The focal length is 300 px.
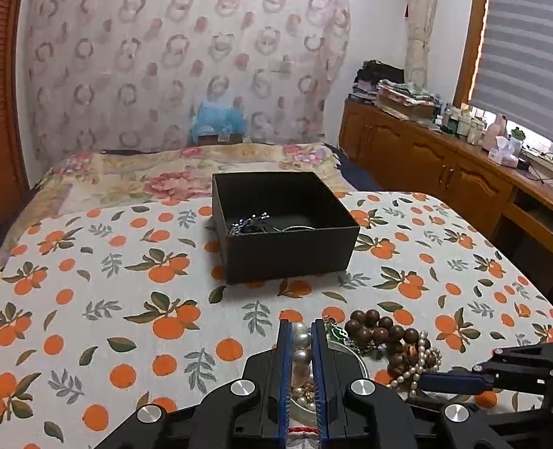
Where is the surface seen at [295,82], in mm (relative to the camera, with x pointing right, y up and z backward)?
(120, 1043, -2039)

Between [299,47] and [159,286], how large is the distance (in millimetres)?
2129

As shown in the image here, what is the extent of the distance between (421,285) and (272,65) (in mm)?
2048

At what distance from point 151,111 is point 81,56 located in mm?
689

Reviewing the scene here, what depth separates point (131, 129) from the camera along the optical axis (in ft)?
6.121

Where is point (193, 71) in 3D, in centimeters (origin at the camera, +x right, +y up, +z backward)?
(-57.7, 104.8, -182.5)

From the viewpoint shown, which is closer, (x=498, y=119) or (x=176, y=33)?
(x=498, y=119)

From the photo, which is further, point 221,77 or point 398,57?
point 398,57

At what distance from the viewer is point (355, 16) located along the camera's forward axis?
1.869 metres

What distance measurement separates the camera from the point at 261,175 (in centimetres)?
36.2

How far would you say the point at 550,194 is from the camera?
3.115 feet

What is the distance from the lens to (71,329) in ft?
0.679

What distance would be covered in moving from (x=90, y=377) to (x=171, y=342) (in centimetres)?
7.5

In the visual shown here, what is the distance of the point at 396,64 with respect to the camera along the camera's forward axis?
2.104 meters

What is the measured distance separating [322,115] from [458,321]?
2151 millimetres

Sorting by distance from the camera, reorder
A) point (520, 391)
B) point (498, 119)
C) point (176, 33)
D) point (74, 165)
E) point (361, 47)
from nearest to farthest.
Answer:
point (520, 391)
point (74, 165)
point (498, 119)
point (176, 33)
point (361, 47)

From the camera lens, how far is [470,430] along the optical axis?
49 millimetres

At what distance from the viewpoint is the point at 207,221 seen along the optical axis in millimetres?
364

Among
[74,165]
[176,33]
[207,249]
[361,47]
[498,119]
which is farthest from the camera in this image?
[361,47]

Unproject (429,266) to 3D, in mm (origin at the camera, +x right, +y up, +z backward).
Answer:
(188, -49, -334)

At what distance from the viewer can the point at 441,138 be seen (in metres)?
1.448

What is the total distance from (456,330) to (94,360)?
0.332 meters

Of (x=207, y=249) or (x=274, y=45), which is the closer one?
(x=207, y=249)
